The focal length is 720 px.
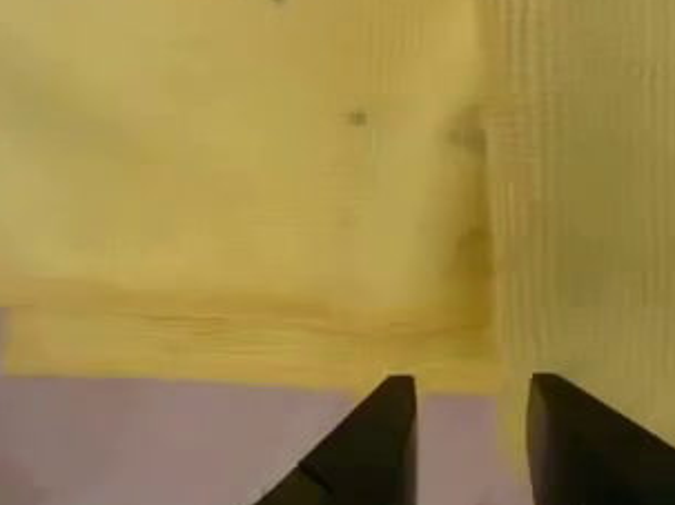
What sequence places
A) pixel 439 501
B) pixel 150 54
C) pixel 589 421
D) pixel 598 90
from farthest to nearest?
1. pixel 439 501
2. pixel 150 54
3. pixel 598 90
4. pixel 589 421

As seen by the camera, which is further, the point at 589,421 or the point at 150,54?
the point at 150,54

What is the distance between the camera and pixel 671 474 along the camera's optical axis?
6.7 centimetres

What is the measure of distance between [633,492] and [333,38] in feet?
0.298

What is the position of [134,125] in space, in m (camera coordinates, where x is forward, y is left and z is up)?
(0.137, 0.037, 0.023)

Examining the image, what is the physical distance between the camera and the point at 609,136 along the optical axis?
114mm

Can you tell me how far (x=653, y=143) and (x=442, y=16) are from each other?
0.041 meters

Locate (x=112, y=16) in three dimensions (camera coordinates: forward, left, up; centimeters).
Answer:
(13.5, 4.0, 4.2)

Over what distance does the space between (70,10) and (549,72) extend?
86 millimetres

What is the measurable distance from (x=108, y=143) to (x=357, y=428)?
82mm

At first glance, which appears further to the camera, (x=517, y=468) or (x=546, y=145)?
(x=517, y=468)

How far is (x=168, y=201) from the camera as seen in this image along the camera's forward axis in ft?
0.457

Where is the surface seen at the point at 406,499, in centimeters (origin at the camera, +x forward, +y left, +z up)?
(8.2, -0.8, -2.9)

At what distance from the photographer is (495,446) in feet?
0.496

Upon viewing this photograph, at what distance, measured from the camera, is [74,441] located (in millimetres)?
175

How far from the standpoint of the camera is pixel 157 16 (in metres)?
0.133

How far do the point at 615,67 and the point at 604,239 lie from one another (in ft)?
0.090

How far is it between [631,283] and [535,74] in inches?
1.50

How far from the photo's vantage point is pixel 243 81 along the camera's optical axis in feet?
0.431

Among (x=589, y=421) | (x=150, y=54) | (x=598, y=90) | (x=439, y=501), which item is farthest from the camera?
(x=439, y=501)

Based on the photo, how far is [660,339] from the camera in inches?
4.65

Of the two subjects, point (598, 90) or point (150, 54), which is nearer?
point (598, 90)

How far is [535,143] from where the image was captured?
115mm
